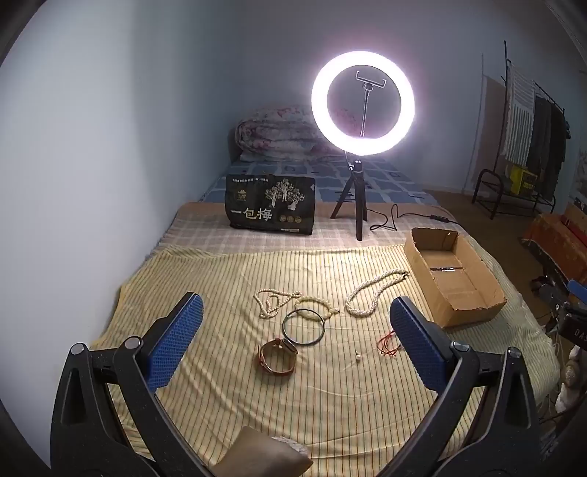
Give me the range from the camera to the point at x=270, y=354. Approx. 30.7 cm
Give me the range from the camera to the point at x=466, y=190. Approx. 186.3 cm
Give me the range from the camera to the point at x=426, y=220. Approx. 67.2 cm
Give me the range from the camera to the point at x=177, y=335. Approx. 7.9 cm
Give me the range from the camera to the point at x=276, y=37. Approx. 121.7 cm
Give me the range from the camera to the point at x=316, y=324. Approx. 35.8 cm
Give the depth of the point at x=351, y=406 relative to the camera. Approx. 23.3 cm
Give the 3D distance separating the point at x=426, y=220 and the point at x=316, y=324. Approx. 55.1 cm
